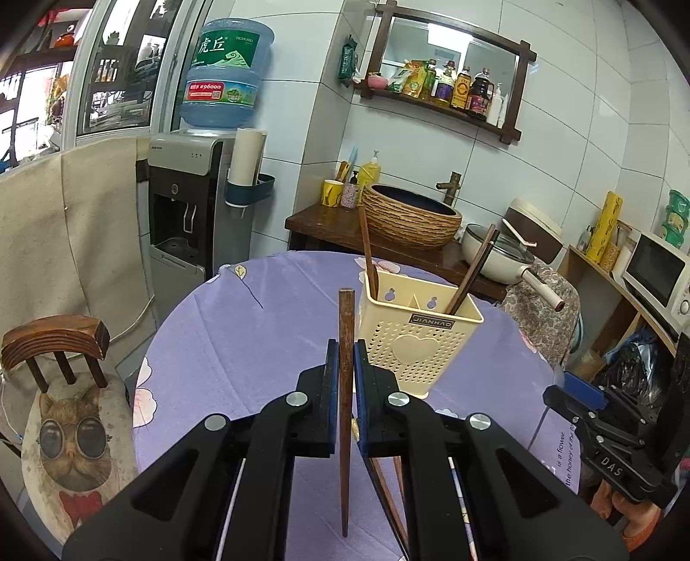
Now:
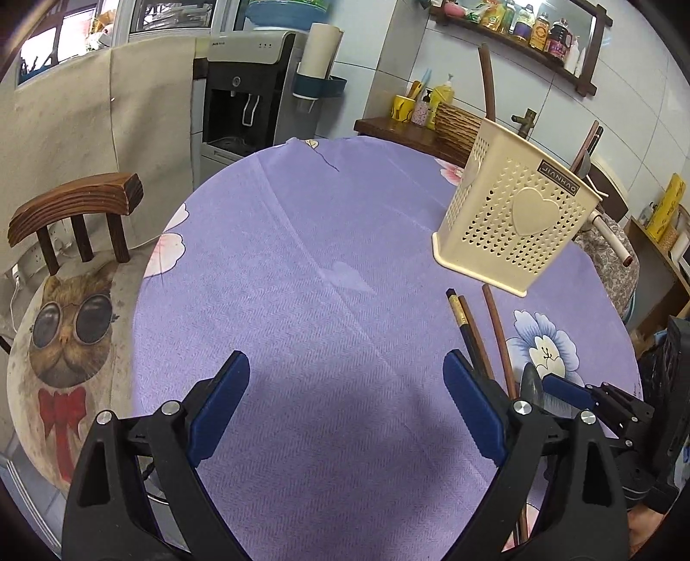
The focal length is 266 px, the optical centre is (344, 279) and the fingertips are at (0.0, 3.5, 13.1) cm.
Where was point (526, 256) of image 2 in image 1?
[417, 374]
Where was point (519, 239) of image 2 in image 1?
[405, 366]
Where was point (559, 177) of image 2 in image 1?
[432, 321]
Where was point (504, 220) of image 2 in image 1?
[388, 358]
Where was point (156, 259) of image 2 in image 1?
[138, 411]
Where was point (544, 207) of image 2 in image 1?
[422, 344]
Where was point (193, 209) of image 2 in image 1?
[154, 363]
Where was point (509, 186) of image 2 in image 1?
[385, 337]
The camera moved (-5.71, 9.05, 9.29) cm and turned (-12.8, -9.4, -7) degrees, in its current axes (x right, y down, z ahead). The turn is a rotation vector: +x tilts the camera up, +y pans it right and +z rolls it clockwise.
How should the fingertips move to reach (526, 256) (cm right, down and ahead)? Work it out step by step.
Same point in image 1: (417, 374)
Lens distortion: too large to triangulate
Depth by eye ≈ 23.4 cm
Right of the camera ≈ 19.4 cm
Down from the camera ≈ -2.4 cm
Offset = (right, down, depth) - fingertips = (19.4, -2.4, 23.4) - (0.0, 3.5, 13.1) = (19.4, -5.9, 10.3) cm
Between the fingers? no
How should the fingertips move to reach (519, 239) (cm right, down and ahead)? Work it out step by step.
Same point in image 1: (405, 366)
Lens distortion: too large to triangulate
Depth by eye ≈ 22.4 cm
Right of the camera ≈ 17.5 cm
Down from the camera ≈ -4.0 cm
Offset = (right, down, depth) - fingertips = (17.5, -4.0, 22.4) - (0.0, 3.5, 13.1) = (17.5, -7.5, 9.3) cm
Between the fingers? no
